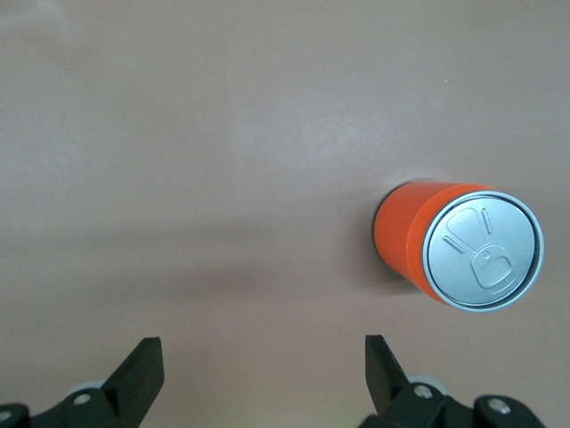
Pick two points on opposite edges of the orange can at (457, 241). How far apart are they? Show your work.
True size ~ 16.8 cm
Opposite edges: (435, 298), (481, 184)
Apparent size = sqrt((481 - 435)**2 + (298 - 184)**2) = 123 px
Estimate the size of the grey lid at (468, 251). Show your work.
True size ~ 16.4 cm
Opposite edges: (423, 251), (543, 251)
Apparent size = 543 - 423 = 120 px
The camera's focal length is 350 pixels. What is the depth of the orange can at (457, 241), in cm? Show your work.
Depth = focal length * true size / apparent size = 350 * 16.8 / 123 = 47.8 cm
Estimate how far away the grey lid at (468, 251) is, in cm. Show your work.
Depth = focal length * true size / apparent size = 350 * 16.4 / 120 = 47.8 cm
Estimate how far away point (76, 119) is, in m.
0.616
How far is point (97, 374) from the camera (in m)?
0.676
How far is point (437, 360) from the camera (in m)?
0.691
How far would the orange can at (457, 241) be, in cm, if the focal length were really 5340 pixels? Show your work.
Depth = focal length * true size / apparent size = 5340 * 16.8 / 123 = 729.4 cm
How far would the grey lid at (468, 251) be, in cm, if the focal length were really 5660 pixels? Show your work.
Depth = focal length * true size / apparent size = 5660 * 16.4 / 120 = 773.5 cm
